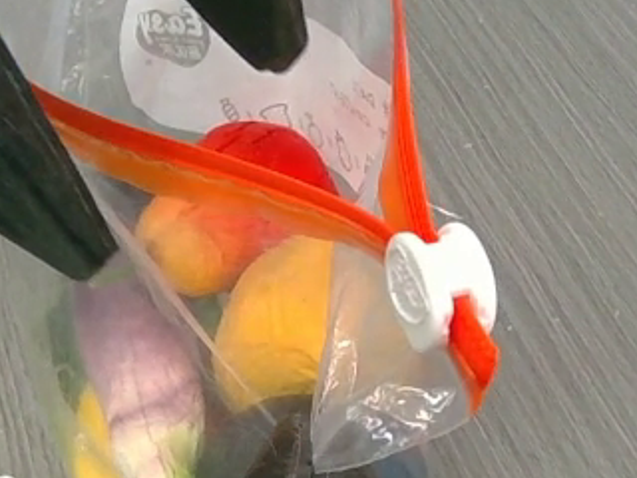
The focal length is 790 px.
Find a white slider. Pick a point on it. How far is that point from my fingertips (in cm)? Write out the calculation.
Where the fingertips would meet: pixel (312, 433), depth ≈ 14.9 cm
White slider: pixel (428, 275), depth ≈ 9.5 cm
Ahead = object depth − fingertip depth = 9.5 − 14.9 = -5.4 cm
Right of the fingertips ≈ 1.5 cm
Down from the fingertips ≈ -2.6 cm
Total distance = √(ahead² + right² + down²) = √((-5.4)² + 1.5² + (-2.6)²) = 6.2 cm
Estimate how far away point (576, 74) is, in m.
0.52
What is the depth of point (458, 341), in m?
0.10
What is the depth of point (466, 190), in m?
0.46
